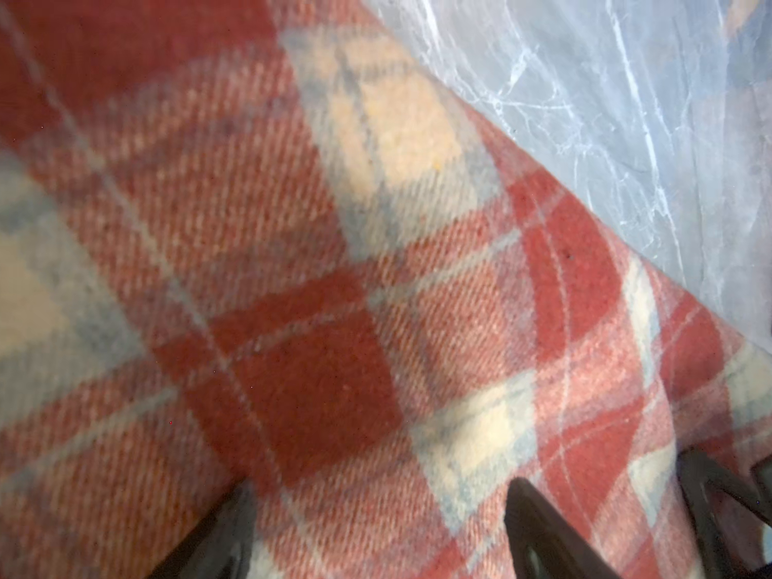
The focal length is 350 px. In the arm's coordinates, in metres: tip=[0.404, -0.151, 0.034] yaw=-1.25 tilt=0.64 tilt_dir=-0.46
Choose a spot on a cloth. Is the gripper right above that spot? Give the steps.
Cloth: pixel (242, 264)
Spot straight below the gripper: (367, 487)
Error right in the image ~ -0.033 m
Error up in the image ~ 0.059 m
Image right, in the arm's axes = (cos(yaw), sin(yaw)) = (cos(-1.25), sin(-1.25)) = (0.315, -0.949)
Image up, in the arm's axes = (-sin(yaw), cos(yaw)) = (0.949, 0.315)
Move = error right * image right + error up * image up = -0.033 * (0.315, -0.949) + 0.059 * (0.949, 0.315) = (0.046, 0.050) m
Goal = tip + move = (0.404, -0.151) + (0.046, 0.050) = (0.450, -0.101) m
Length of the move = sqrt(0.046**2 + 0.050**2) = 0.068 m
Lined up (within 0.02 m)? 0.068 >= 0.02, so no
